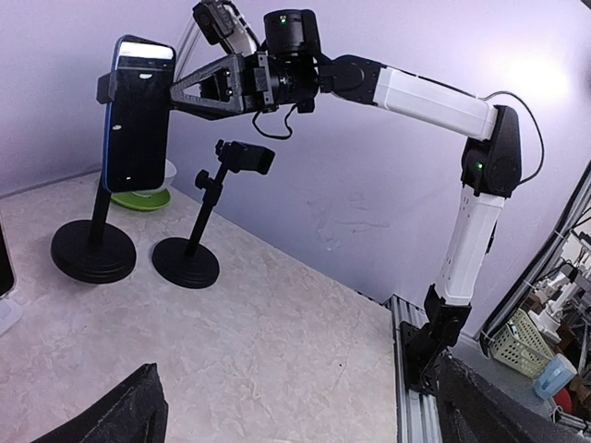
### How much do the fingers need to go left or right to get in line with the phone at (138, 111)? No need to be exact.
Measured sideways from the fingers, the position of the phone at (138, 111) is 15 cm to the left.

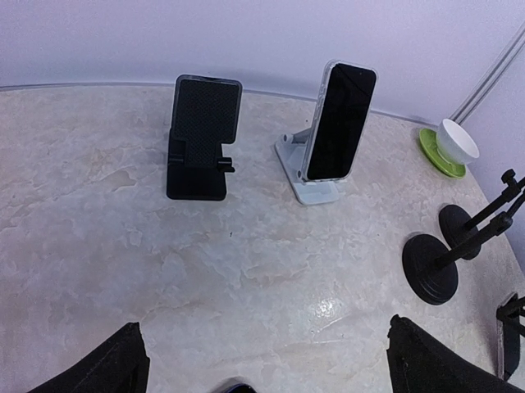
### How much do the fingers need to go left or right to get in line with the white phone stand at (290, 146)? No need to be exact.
Measured sideways from the fingers, the position of the white phone stand at (290, 146) is 4 cm to the right.

